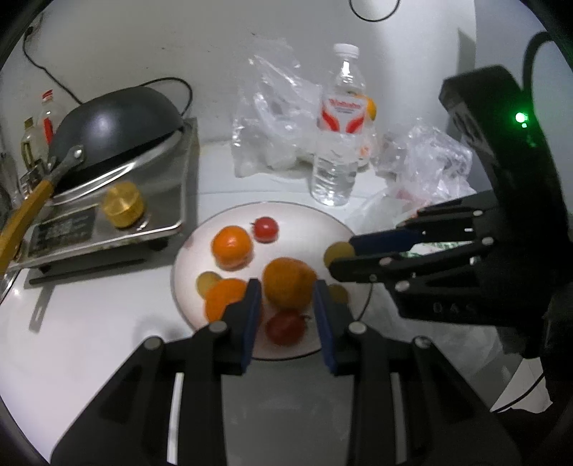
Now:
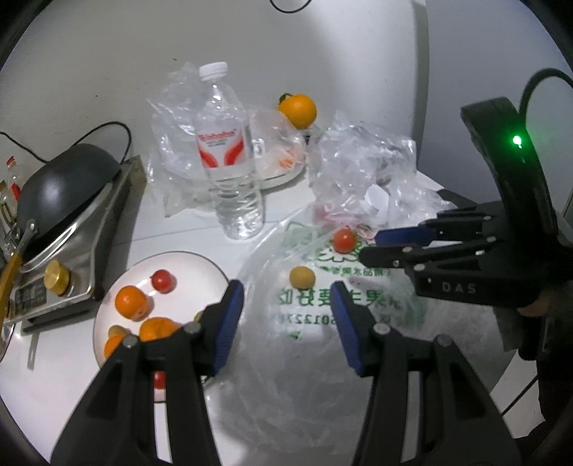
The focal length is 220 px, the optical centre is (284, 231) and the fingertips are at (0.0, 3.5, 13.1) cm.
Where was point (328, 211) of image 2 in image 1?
[411, 192]
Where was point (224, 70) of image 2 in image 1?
[356, 53]
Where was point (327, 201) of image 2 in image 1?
[407, 185]
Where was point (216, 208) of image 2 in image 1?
[319, 172]
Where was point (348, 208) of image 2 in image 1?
[429, 192]
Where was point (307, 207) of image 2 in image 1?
[387, 189]
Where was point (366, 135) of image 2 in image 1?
[441, 139]
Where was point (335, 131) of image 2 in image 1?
[419, 130]
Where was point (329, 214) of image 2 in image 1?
[415, 194]
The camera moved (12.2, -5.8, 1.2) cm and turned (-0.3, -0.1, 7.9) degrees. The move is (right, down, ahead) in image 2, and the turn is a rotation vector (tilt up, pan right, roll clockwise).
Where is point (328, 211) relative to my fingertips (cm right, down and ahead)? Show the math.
Same point in image 1: (411, 192)
Lens distortion: too large to triangulate
Depth by eye ≈ 25.5 cm
Right of the camera = (x - centre x) · depth / focal length = (328 - 284) · 25.5 / 220 = 5.1 cm
Down from the camera = (y - centre y) · depth / focal length = (211 - 231) · 25.5 / 220 = -2.3 cm
From the fingertips = (right, down, depth) - fingertips = (5.1, -2.3, 25.5) - (0.0, 3.5, 13.1) = (5.1, -5.8, 12.4) cm
Between the fingers? no
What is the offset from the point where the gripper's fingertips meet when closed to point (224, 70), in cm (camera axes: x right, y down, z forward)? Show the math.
Same point in image 1: (356, 53)
Lens distortion: too large to triangulate
Depth by eye ≈ 18.0 cm
Right of the camera ≈ -6.5 cm
Down from the camera ≈ -17.1 cm
From the fingertips = (right, down, depth) - fingertips = (-6.5, -17.1, 18.0) - (0.0, 3.5, 13.1) = (-6.5, -20.6, 4.9) cm
Between the fingers? no
